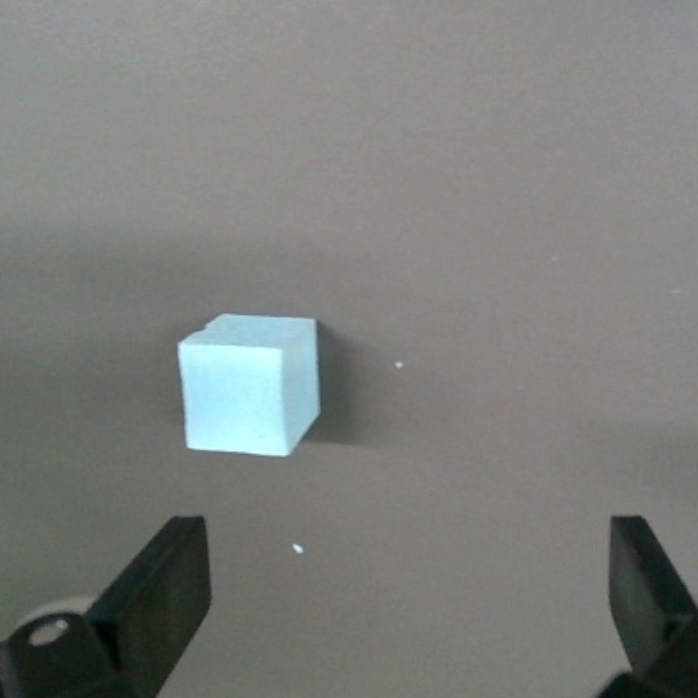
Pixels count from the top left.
Does the width of the light blue cube seen at column 248, row 367 exceed 0.051 meters?
yes
